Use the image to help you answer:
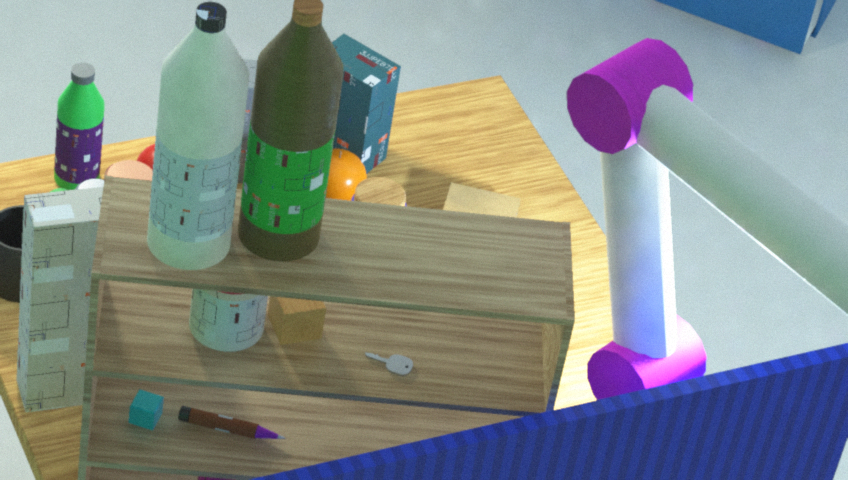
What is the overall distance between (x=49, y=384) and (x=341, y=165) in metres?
0.537

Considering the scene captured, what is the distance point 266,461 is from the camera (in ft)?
9.990

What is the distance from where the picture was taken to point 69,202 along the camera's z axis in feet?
10.131

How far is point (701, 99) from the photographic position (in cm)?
501.3

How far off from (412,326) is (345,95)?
24.50 inches

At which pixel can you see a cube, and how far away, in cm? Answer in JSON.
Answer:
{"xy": [146, 409], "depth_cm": 303.8}

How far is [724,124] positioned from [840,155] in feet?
0.716

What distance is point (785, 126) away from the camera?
4.987m

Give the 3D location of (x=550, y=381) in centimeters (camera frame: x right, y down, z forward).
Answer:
(13.7, 15.3, 293.6)

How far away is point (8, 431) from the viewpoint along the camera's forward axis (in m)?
4.192

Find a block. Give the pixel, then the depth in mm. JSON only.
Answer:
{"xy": [296, 319], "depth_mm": 2957}

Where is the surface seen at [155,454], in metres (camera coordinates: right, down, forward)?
(-0.300, 0.240, 3.031)

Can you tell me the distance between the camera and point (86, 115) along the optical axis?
11.373 feet

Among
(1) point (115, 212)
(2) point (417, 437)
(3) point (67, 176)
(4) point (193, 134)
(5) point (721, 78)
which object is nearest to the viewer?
(4) point (193, 134)

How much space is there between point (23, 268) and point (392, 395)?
1.632 ft

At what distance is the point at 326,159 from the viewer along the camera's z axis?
2794 millimetres

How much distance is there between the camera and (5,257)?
3343mm

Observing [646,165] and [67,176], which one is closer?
[646,165]

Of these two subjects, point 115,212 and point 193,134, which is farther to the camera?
point 115,212
